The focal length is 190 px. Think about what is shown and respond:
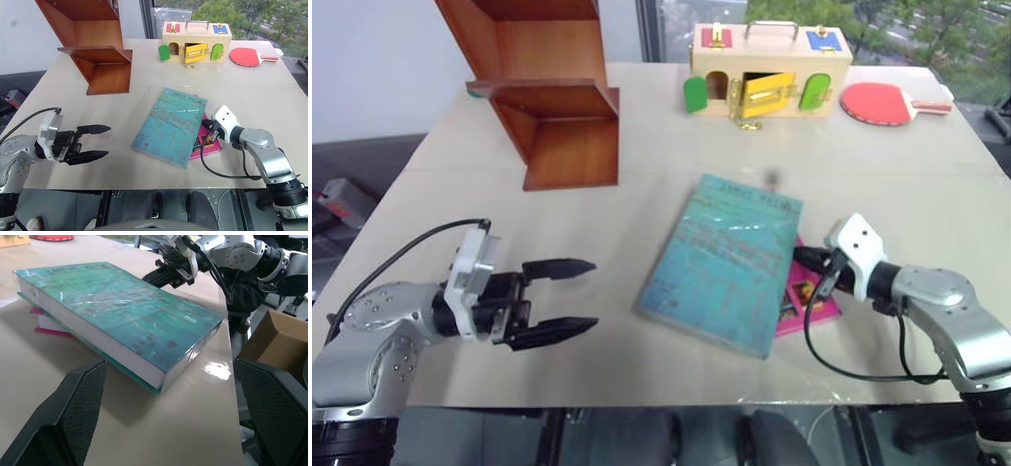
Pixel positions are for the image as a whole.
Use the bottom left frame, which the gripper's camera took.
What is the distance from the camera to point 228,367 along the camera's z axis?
10.90 inches

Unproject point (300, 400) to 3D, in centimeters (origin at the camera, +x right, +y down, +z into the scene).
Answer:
(4.9, 1.6, 6.2)

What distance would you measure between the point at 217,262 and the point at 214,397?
0.884ft

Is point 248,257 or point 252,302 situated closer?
point 248,257

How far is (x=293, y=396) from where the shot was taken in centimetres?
6.3

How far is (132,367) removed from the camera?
18.4 centimetres

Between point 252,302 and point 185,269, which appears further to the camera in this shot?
point 252,302

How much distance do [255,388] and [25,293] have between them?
0.289 m

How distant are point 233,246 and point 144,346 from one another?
28.3cm

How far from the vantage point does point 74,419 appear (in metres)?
0.063

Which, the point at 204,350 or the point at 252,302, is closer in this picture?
the point at 204,350

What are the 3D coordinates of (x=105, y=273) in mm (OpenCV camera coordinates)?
(-81, -129, 313)

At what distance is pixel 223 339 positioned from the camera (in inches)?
13.04

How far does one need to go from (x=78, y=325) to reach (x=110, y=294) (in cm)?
7.5

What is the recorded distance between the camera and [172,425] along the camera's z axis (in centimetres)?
18.3

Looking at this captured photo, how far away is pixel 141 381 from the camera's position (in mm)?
182

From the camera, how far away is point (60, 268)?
283 millimetres
